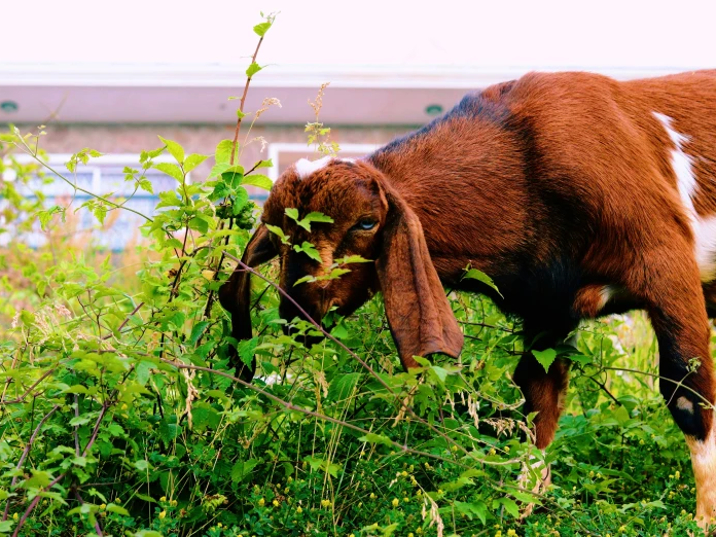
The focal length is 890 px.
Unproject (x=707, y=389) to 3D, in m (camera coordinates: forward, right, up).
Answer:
(3.25, 1.27, -0.44)

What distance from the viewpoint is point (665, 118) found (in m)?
3.65

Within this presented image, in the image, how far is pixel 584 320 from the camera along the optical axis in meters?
3.43

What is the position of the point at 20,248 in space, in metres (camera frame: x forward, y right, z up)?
(8.02, -3.06, 0.18)

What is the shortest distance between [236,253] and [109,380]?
758mm

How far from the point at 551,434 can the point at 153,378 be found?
1763 mm

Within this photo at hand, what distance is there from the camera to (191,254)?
3088mm

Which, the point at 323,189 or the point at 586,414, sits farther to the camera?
the point at 586,414

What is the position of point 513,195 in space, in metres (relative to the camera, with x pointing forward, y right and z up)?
(3.29, 0.57, 0.27)

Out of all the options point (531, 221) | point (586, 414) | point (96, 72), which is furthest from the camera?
point (96, 72)

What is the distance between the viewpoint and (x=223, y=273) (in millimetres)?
3131

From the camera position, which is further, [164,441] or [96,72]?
[96,72]

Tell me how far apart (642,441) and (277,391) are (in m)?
1.72

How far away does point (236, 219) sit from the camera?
3203 millimetres

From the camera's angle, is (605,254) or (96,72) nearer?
(605,254)

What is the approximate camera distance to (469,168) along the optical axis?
3.32 m

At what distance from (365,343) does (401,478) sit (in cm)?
54

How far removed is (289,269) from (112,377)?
2.16ft

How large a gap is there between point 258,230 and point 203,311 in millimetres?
389

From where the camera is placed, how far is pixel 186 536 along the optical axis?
2.85 metres

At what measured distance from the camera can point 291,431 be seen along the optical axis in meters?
3.23

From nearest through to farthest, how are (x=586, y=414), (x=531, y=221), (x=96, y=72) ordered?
1. (x=531, y=221)
2. (x=586, y=414)
3. (x=96, y=72)

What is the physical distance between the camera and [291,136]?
12145mm
